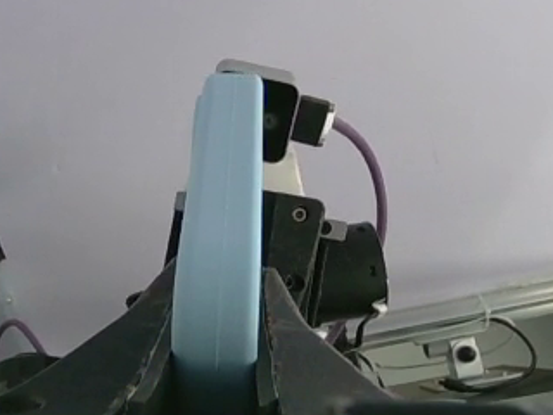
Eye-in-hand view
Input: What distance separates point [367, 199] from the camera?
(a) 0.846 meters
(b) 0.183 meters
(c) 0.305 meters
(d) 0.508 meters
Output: a
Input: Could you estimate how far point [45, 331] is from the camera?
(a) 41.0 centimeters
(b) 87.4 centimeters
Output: b
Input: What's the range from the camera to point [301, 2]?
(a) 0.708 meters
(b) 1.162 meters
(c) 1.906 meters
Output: a
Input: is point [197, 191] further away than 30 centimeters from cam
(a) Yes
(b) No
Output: b
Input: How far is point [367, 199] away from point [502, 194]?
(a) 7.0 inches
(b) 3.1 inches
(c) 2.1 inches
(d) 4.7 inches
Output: a
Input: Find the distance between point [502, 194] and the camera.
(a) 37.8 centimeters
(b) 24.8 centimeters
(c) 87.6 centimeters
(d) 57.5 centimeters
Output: c
